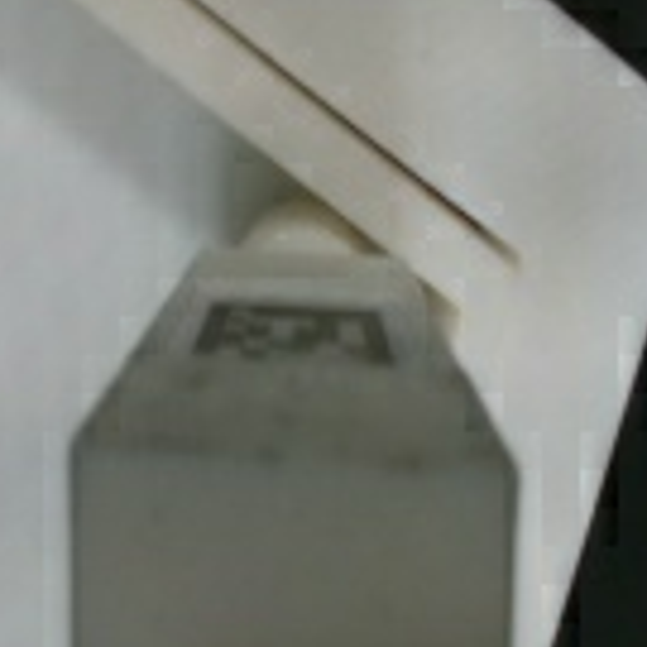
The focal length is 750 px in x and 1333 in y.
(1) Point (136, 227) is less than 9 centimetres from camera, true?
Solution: nope
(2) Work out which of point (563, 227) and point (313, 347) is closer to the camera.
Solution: That would be point (313, 347).
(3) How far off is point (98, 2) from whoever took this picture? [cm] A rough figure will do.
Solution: It's roughly 11 centimetres from the lens.
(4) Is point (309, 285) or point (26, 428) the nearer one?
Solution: Going with point (309, 285).
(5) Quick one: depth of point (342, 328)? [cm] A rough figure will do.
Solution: That's 8 centimetres.
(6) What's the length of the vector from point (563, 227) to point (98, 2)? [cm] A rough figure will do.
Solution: roughly 7 centimetres
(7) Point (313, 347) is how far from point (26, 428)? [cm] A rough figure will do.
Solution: They're about 9 centimetres apart.
